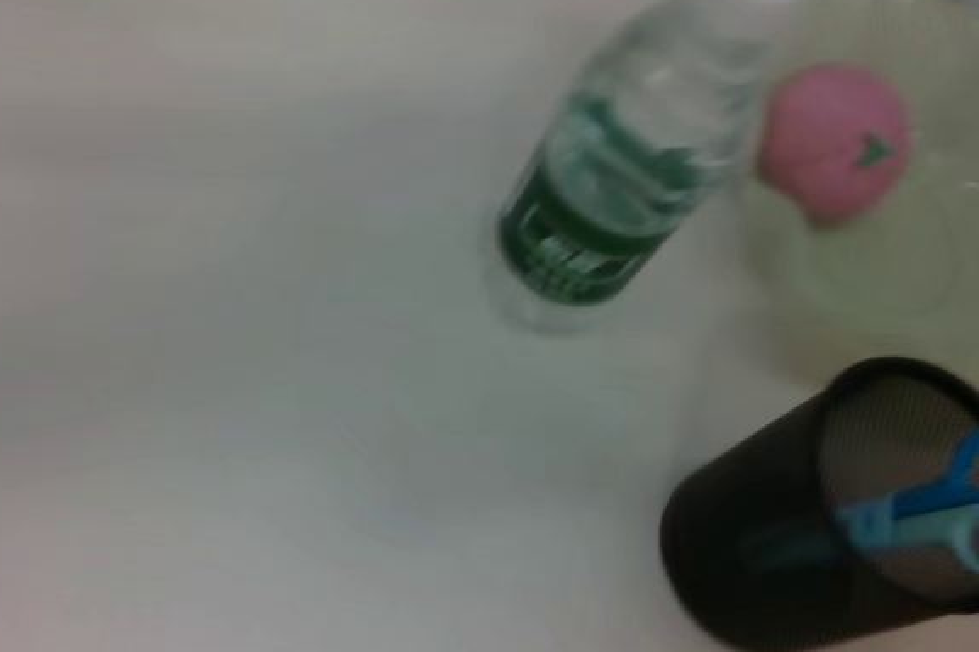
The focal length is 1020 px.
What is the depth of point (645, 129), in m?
0.32
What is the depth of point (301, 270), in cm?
40.7
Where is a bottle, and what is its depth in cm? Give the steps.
Position in the image: (606, 197)
Edge pixels: (572, 85), (723, 179)
Apparent size = sqrt((723 - 572)^2 + (179 - 85)^2) = 178 px
Real size ≈ 6.0 cm
Depth = focal length * real size / apparent size = 1020 * 6.0 / 178 = 34.4 cm
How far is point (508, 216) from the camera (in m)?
0.39
